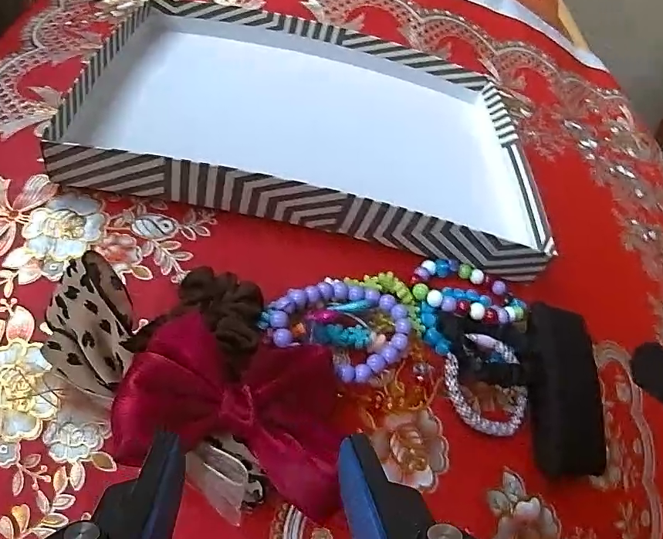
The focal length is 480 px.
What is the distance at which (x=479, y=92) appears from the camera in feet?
1.45

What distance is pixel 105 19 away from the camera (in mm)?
397

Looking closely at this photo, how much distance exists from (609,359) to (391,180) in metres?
0.21

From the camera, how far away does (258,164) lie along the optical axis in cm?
31.4

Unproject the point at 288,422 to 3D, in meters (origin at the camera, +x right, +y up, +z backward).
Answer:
(-0.018, -0.065, -0.196)

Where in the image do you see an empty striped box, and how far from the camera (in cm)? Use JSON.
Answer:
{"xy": [266, 192], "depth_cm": 26.3}

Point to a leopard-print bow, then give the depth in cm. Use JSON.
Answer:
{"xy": [93, 323], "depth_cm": 18.0}

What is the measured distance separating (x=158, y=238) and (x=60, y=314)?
86 millimetres

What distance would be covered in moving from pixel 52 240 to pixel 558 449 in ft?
1.01

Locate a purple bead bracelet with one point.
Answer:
(343, 331)

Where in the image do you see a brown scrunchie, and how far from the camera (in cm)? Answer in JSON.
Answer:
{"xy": [224, 300], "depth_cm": 23.0}

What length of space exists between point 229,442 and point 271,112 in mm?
255

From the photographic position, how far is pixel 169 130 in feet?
1.02

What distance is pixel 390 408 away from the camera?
24.0cm

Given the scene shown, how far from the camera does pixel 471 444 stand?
0.24m

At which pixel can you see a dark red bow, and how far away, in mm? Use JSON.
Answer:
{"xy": [235, 401], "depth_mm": 184}

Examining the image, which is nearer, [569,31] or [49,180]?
[49,180]

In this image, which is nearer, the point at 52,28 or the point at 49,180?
the point at 49,180

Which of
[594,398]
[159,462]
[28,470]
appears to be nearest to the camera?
[159,462]

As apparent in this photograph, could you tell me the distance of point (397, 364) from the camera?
0.26 metres

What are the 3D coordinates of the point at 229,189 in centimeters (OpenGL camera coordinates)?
(-5.6, 4.6, -26.3)

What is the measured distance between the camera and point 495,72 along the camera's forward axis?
20.68 inches
